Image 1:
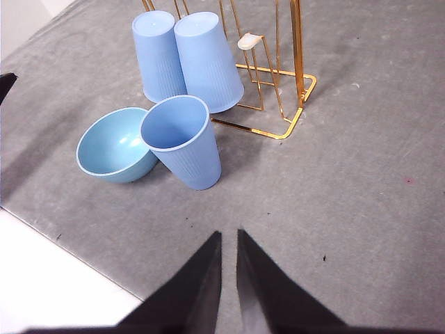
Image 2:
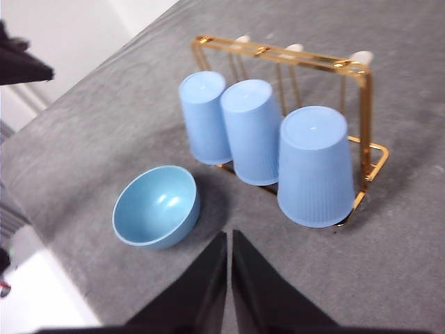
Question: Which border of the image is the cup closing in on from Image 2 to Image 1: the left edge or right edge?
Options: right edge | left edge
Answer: left edge

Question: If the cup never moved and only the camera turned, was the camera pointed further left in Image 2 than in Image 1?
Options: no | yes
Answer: yes

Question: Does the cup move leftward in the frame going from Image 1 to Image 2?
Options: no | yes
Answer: no

